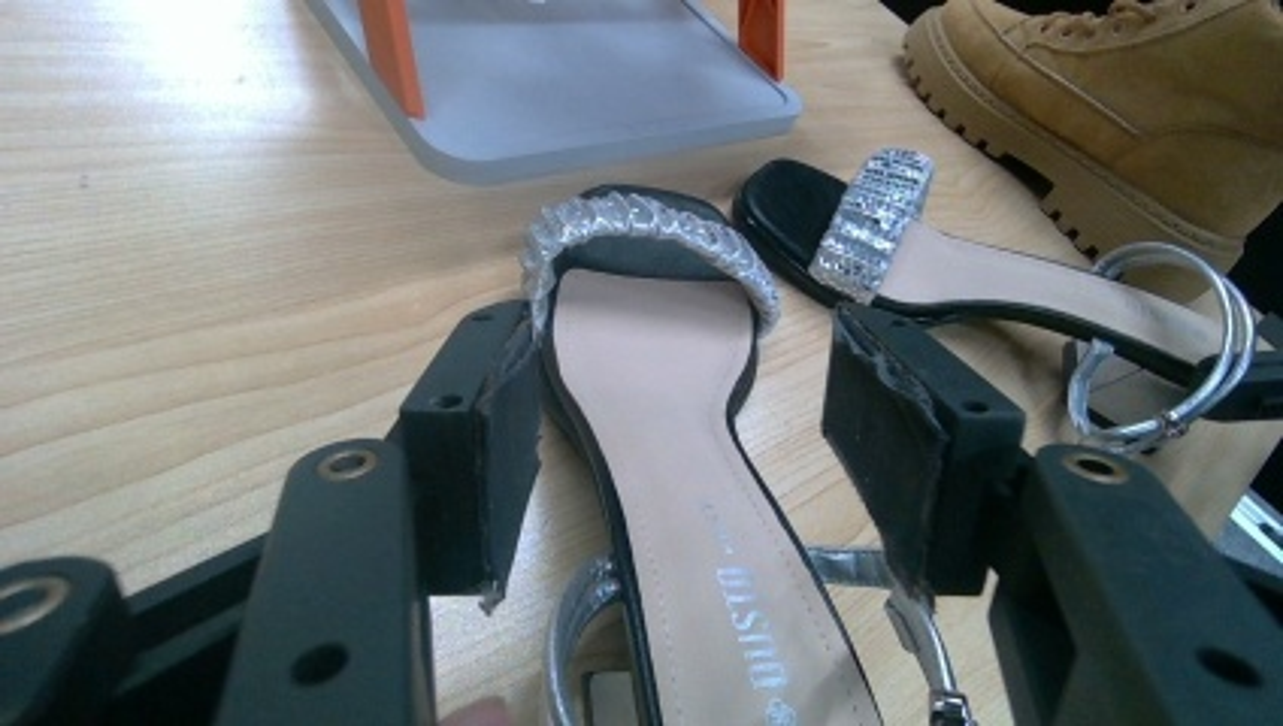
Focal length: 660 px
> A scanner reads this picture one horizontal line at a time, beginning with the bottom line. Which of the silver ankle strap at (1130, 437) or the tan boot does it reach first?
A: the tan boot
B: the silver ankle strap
B
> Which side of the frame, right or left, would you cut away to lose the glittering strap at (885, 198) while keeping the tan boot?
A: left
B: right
A
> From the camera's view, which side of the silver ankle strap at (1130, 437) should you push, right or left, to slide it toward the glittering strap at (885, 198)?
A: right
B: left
A
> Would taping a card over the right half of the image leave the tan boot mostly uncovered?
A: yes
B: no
B
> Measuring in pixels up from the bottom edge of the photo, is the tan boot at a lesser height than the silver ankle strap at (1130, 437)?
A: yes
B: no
B
